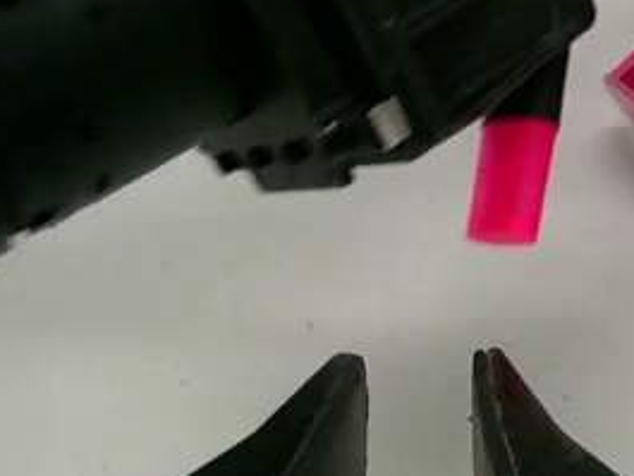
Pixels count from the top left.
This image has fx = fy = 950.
**Question:** what is distance of point (467,139) to the camera
Round it. Tell me briefly.
**Answer:** The camera sees point (467,139) at a depth of 44 centimeters.

**Question:** Quick one: depth of point (575,178)? Round it. Tell me briefly.
**Answer:** From the lens, point (575,178) is about 40 centimeters away.

**Question:** Is the distance from the camera to point (381,290) smaller than the distance from the camera to point (20,5)? (Y/N)
**Answer:** N

**Question:** Is point (321,400) less than 7.6 centimeters away from where the picture was taken? (Y/N)
**Answer:** N

**Question:** Point (161,17) vs point (250,405), which is nearer the lens? Tell me briefly.
**Answer:** Between point (161,17) and point (250,405), the one more in the foreground is point (161,17).

